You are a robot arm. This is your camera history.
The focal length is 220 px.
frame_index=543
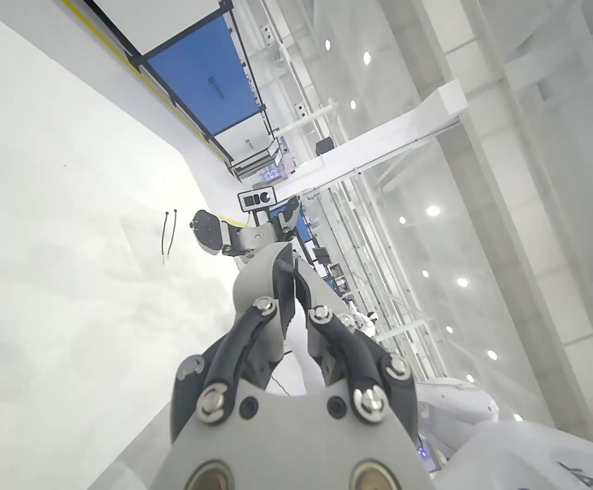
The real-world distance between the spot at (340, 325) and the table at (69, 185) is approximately 41 cm.
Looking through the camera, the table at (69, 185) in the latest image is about 28 cm away.
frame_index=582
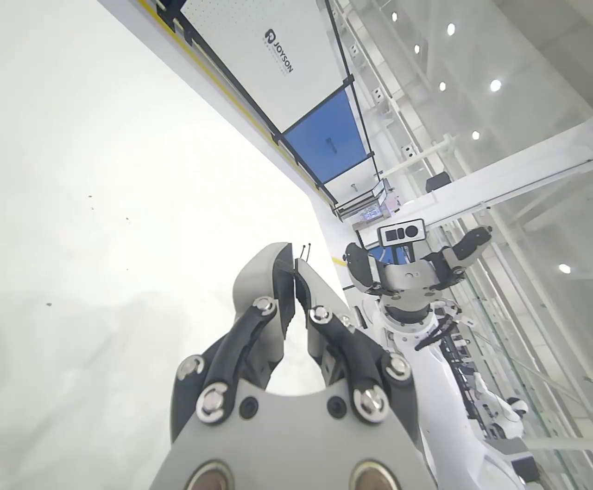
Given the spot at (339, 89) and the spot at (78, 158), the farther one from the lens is the spot at (339, 89).
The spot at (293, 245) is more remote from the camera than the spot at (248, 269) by 40 cm.
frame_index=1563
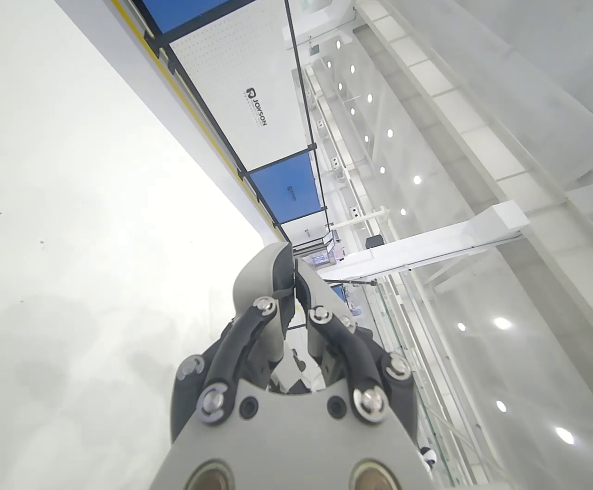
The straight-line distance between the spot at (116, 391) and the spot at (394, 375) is 25 cm.
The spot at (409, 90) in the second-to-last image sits 417 cm from the camera.
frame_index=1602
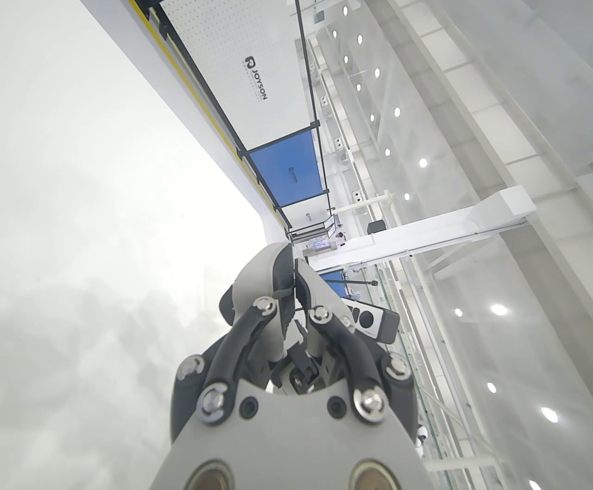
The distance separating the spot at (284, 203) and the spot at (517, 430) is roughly 478 cm.
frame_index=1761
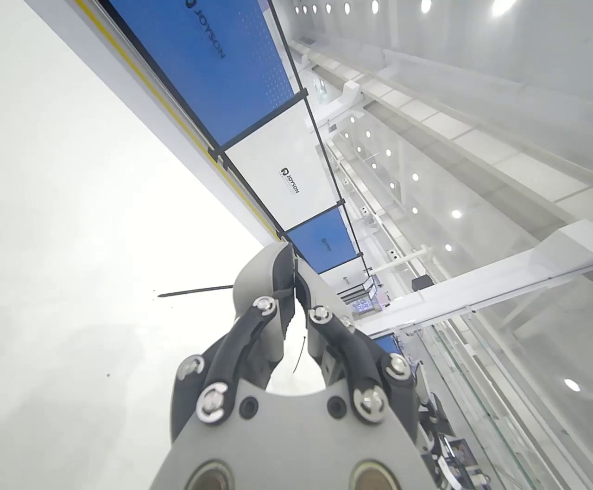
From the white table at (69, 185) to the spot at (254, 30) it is 193 cm.
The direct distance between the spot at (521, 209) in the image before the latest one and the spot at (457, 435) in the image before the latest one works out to 435 cm.
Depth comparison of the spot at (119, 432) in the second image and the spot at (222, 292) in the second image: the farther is the spot at (222, 292) in the second image.
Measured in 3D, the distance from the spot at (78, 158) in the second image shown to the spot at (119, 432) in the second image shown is 22 cm.
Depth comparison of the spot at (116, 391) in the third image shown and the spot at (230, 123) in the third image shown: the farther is the spot at (230, 123) in the third image shown.
